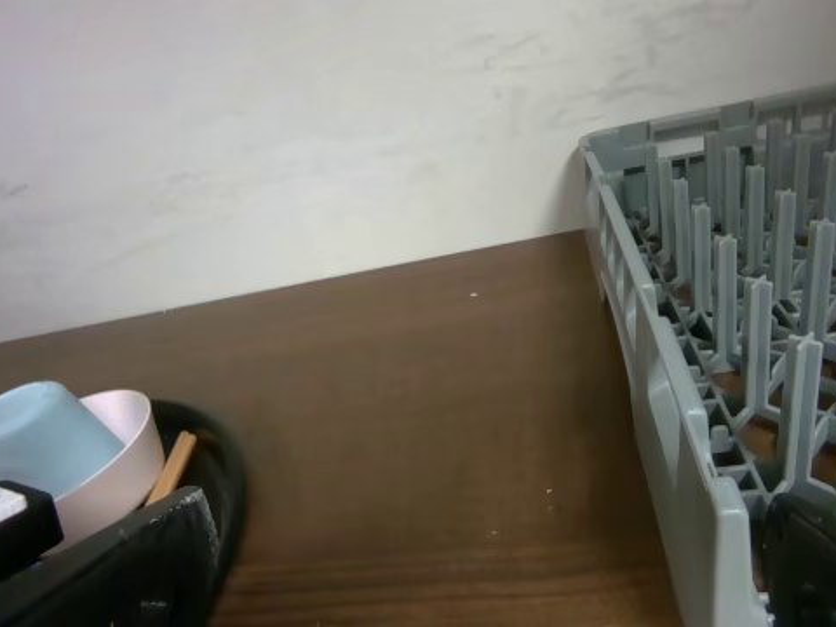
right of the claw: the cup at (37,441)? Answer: No.
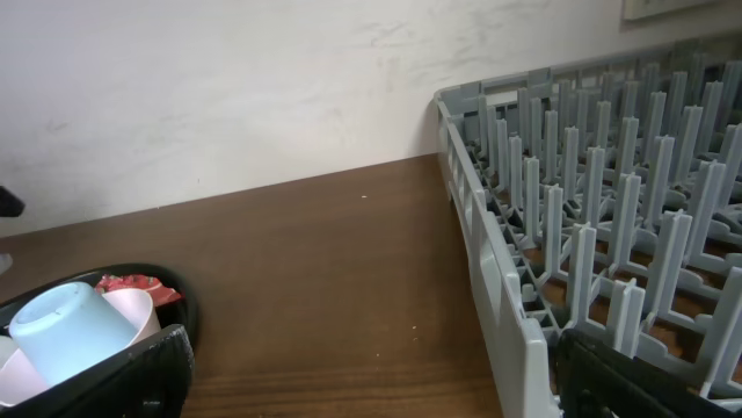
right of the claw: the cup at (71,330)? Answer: No.
